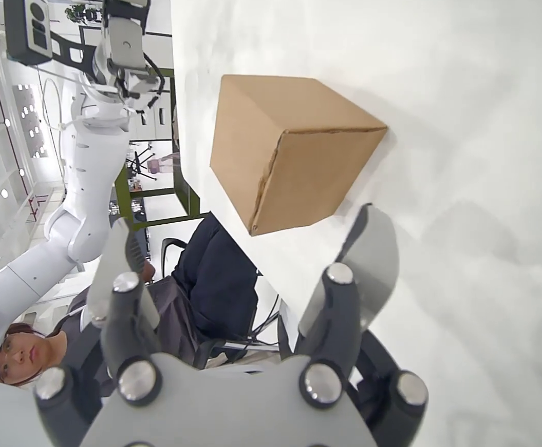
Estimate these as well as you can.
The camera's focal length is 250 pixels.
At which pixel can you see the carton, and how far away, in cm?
(278, 152), 12.6 centimeters
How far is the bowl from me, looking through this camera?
No bowl in view
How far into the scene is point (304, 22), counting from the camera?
18.9 centimeters
